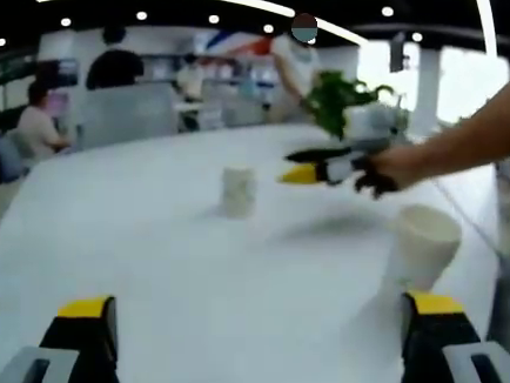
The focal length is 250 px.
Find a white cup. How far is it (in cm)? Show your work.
Position in the image: (239, 181)
Edge pixels: (238, 168), (238, 216)
Apparent size = 216 - 168 = 48 px
Physical size ≈ 8.2 cm
Depth = focal length × physical size / apparent size = 250 × 8.2 / 48 = 42.7 cm
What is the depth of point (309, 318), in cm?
22.5
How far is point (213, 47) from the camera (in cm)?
500.8
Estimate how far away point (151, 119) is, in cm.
104.2
